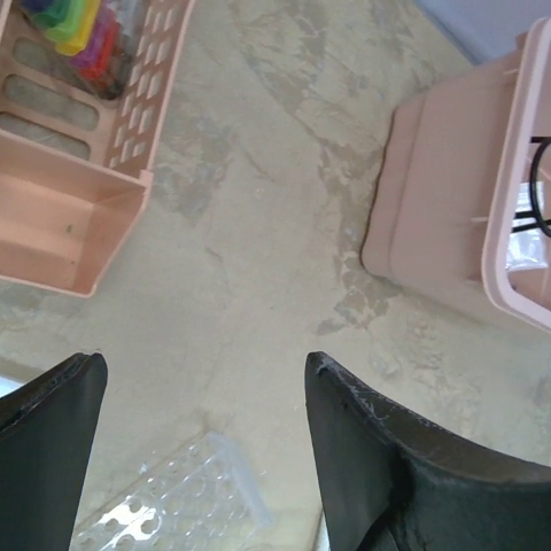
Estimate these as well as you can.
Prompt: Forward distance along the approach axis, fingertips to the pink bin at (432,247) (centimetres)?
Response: 18.7 centimetres.

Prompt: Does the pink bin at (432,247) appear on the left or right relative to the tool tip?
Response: Right.

